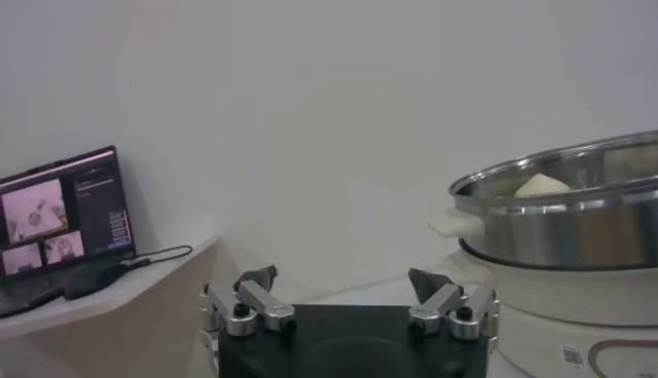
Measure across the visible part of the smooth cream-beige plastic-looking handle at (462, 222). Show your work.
Real size ≈ 6.0 cm
Opposite edges: (429, 224), (481, 221)
Apparent size = √((481 - 429)² + (224 - 221)²) = 52 px
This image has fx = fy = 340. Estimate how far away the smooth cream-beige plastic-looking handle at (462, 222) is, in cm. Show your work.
Distance from the camera = focal length × real size / apparent size = 340 × 6.0 / 52 = 39.2 cm
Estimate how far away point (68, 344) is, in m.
0.83
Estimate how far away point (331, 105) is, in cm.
71.5
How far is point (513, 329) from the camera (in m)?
0.36
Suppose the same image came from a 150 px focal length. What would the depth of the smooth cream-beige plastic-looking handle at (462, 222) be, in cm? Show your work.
Distance from the camera = focal length × real size / apparent size = 150 × 6.0 / 52 = 17.3 cm
